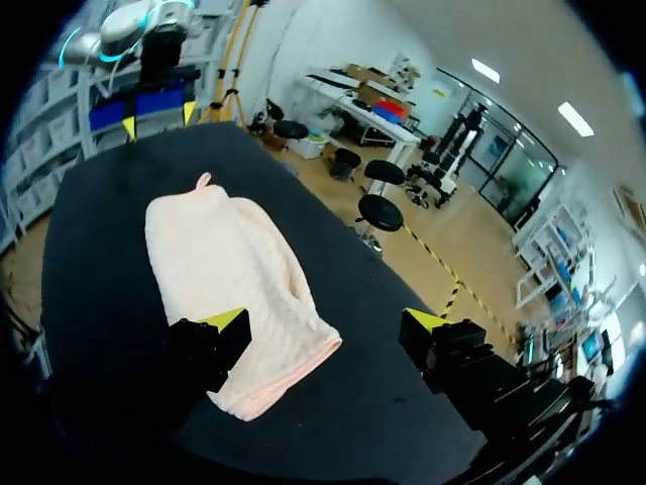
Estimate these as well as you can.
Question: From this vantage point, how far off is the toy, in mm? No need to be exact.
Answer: I'd need a view that shows the toy, and this one doesn't.

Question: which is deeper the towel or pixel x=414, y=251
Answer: pixel x=414, y=251

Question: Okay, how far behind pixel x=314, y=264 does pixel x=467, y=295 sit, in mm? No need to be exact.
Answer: approx. 1130 millimeters

